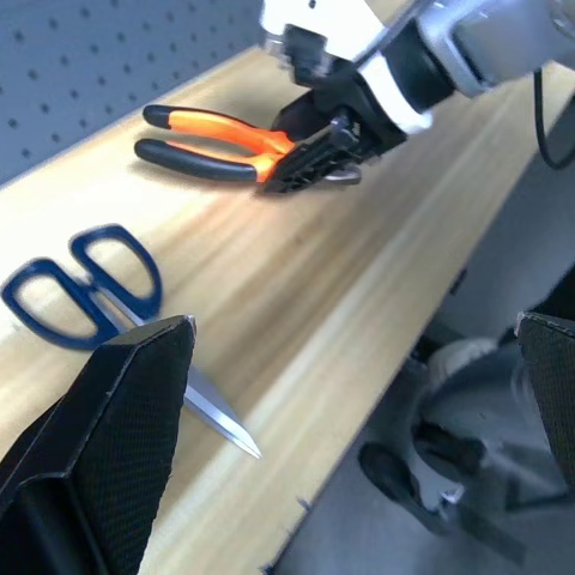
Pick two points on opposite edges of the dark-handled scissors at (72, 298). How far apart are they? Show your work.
Actual size: about 8.1 cm
Edge pixels: (24, 323), (152, 259)
Size in pixels = sqrt((152 - 24)^2 + (323 - 259)^2) = 143 px
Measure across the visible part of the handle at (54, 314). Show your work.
Actual size: about 3.8 cm
Edge pixels: (36, 333), (84, 285)
Size in pixels = sqrt((84 - 36)^2 + (333 - 285)^2) = 68 px
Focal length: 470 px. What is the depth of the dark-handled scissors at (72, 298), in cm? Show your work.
Distance = focal length * actual size / size in pixels = 470 * 8.1 / 143 = 26.6 cm
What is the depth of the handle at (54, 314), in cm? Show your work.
Distance = focal length * actual size / size in pixels = 470 * 3.8 / 68 = 26.3 cm
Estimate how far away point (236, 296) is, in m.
0.300
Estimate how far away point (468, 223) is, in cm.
36.7
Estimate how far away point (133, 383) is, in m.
0.073
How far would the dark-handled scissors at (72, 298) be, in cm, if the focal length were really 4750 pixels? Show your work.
Distance = focal length * actual size / size in pixels = 4750 * 8.1 / 143 = 269.1 cm
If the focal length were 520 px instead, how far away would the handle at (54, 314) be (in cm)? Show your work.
Distance = focal length * actual size / size in pixels = 520 * 3.8 / 68 = 29.1 cm
